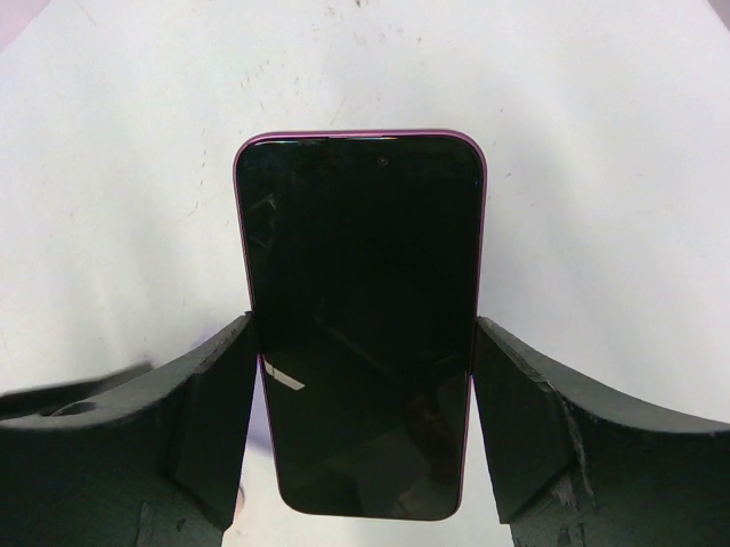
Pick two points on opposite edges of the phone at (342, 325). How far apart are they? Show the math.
Real size ≈ 6.8 cm
Endpoints: (256, 325), (473, 325)
Apparent size = 473 - 256 = 217 px
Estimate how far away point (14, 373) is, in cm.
46.0
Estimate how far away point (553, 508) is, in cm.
8.4
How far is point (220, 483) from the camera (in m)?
0.11
